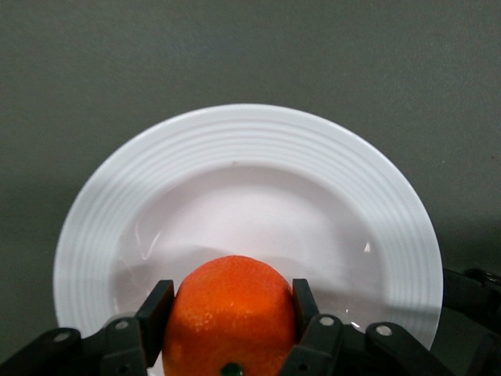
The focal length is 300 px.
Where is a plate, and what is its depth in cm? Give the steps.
Location: (274, 184)
Edges: (67, 216), (432, 229)
Apparent size = √((432 − 67)² + (229 − 216)²) = 365 px
Physical size ≈ 19.6 cm
Depth = focal length × physical size / apparent size = 300 × 19.6 / 365 = 16.1 cm
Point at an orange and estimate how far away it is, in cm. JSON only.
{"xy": [230, 323], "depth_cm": 11.6}
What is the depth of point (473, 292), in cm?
17.2
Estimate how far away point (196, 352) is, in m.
0.114
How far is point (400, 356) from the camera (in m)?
0.092
